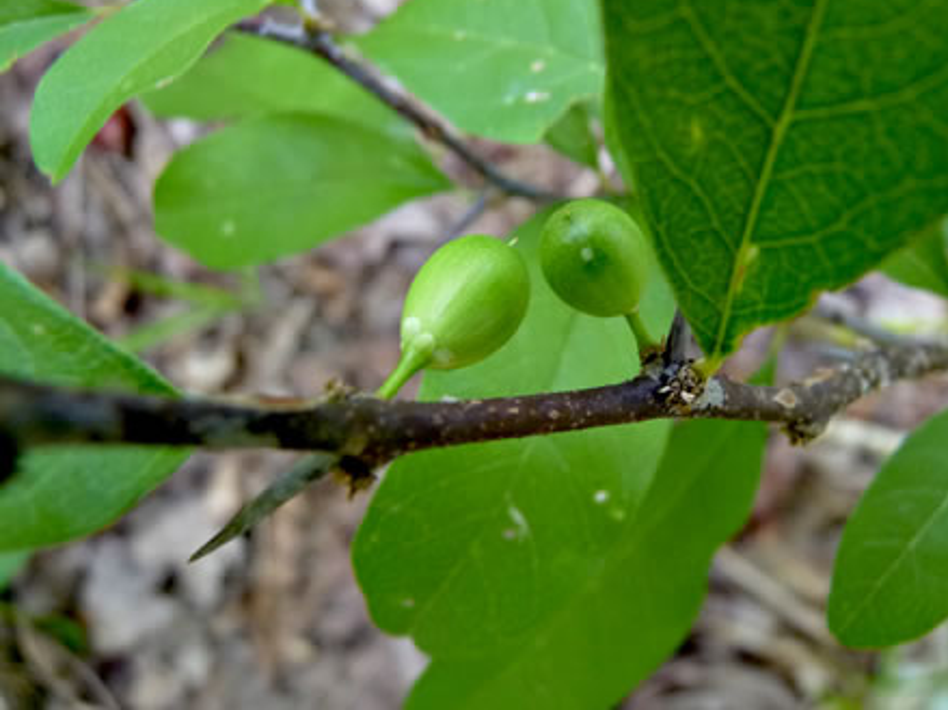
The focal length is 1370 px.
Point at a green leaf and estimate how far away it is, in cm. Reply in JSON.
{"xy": [283, 186], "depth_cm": 15.6}
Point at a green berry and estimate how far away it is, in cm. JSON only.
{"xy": [465, 303], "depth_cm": 9.0}
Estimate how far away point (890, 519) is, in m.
0.117
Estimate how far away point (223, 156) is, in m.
0.155
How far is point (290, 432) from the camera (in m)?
0.078
